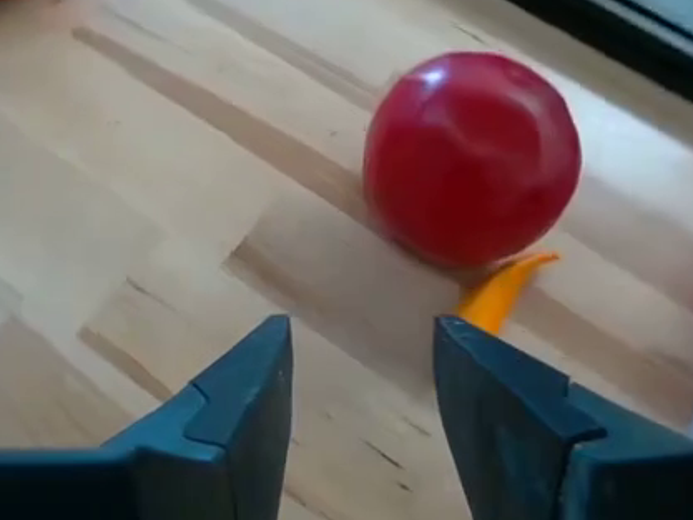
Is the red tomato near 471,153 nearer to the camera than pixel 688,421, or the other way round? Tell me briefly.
It's the red tomato near 471,153.

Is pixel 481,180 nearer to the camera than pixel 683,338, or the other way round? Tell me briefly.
pixel 481,180

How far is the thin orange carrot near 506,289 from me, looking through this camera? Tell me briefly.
Depth: 18.9 centimetres.

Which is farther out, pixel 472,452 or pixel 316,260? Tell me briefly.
Pixel 316,260 is farther.

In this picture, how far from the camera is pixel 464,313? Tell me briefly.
Around 18.5 centimetres.

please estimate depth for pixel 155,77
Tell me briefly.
The depth is 21.0 centimetres.

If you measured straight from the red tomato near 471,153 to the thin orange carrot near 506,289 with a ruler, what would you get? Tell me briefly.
Around 5.7 centimetres.

